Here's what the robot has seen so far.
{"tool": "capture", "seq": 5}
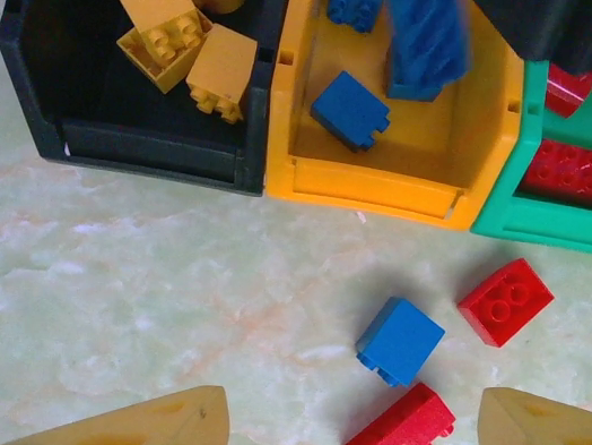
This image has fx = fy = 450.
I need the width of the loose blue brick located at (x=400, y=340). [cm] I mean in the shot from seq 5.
3.7 cm

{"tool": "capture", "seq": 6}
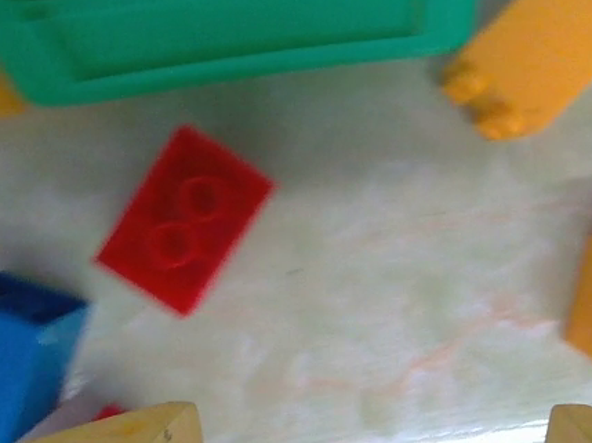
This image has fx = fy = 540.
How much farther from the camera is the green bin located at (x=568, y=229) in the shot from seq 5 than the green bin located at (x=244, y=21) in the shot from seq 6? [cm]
12.3 cm

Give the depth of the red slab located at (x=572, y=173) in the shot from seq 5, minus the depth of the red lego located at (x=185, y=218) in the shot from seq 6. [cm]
11.8 cm

